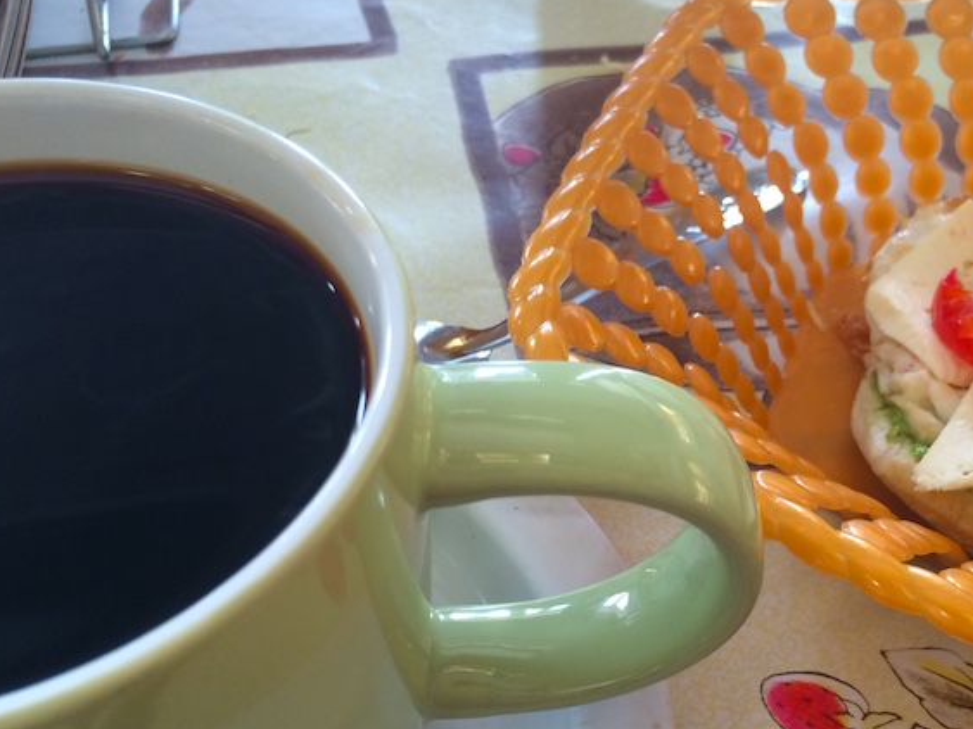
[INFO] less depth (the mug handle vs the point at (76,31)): the mug handle
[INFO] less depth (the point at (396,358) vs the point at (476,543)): the point at (396,358)
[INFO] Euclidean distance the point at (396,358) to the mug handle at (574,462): 2.6 cm
